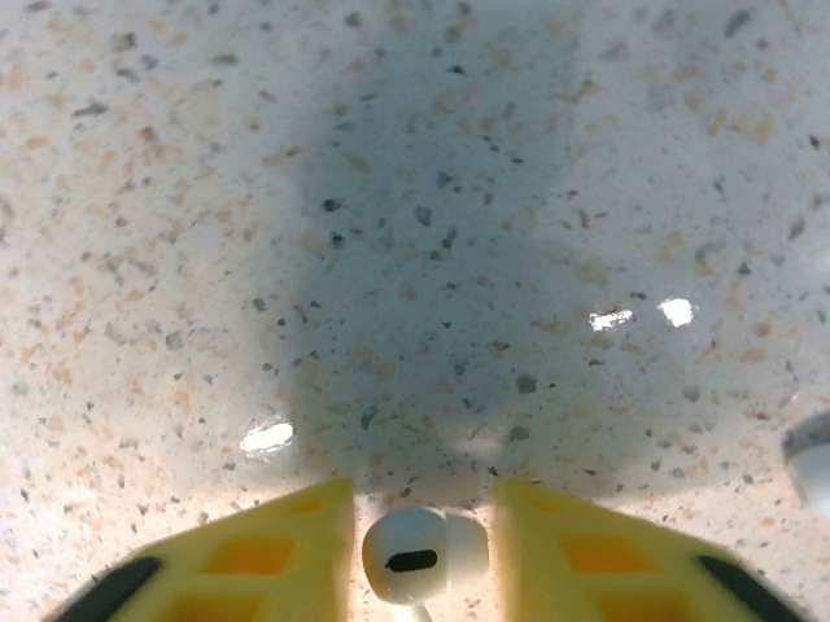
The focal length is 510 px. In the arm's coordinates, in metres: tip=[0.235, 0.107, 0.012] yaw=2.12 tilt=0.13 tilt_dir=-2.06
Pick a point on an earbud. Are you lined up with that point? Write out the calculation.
Earbud: at (419, 550)
Going straight down, the gripper lands at: (424, 504)
Error right in the image ≈ -0.001 m
Error up in the image ≈ -0.003 m
Image right, in the arm's axes = (cos(yaw), sin(yaw)) = (cos(2.12), sin(2.12)) = (-0.522, 0.853)
Image up, in the arm's axes = (-sin(yaw), cos(yaw)) = (-0.853, -0.522)
Move = error right · image right + error up · image up = -0.001 · (-0.522, 0.853) + (-0.003) · (-0.853, -0.522) = (0.003, 0.001) m
New position = tip + move = (0.235, 0.107) + (0.003, 0.001) = (0.238, 0.108) m
Length of the move = √(0.003² + 0.001²) = 0.003 m
Lined up (within 0.02 m)? 0.003 < 0.02, so yes
